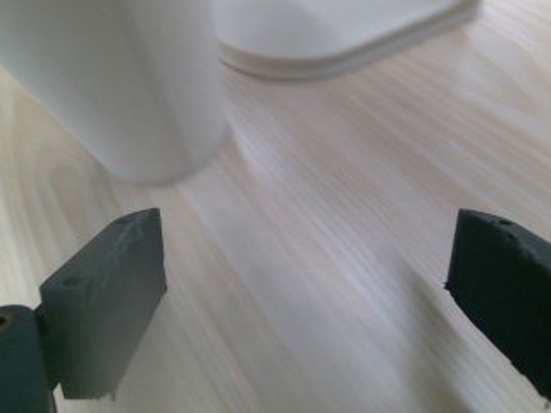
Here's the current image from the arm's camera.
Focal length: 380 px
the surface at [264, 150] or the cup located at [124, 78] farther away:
The surface at [264, 150]
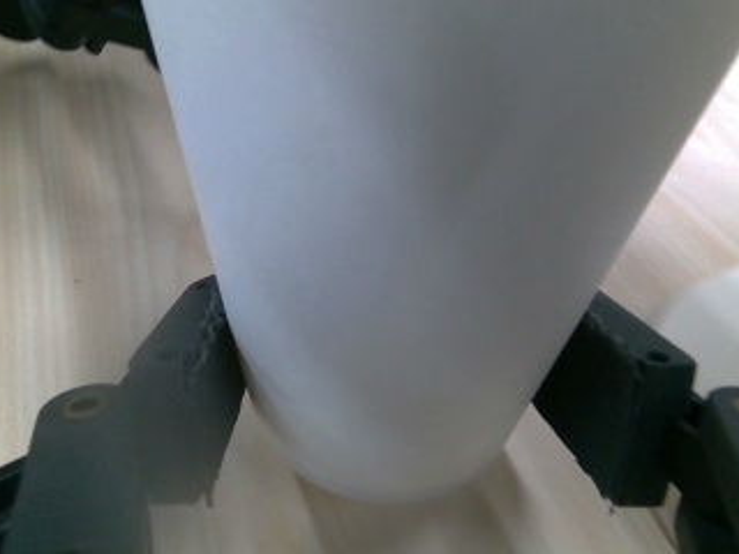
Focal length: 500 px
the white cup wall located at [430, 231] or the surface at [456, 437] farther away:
The surface at [456, 437]
